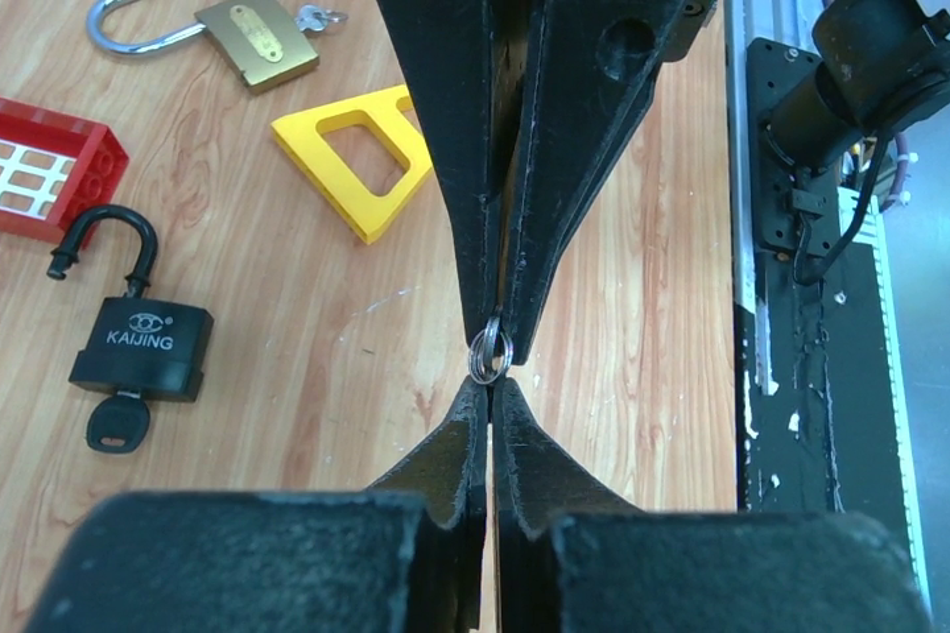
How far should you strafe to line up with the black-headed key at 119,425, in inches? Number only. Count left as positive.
7.3
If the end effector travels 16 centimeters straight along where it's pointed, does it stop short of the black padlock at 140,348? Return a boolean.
False
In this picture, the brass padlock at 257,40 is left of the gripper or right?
left
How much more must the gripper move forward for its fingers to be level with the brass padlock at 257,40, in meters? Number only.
0.293
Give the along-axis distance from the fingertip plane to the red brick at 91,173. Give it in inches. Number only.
6.9
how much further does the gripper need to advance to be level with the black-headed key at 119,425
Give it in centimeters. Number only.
5.5
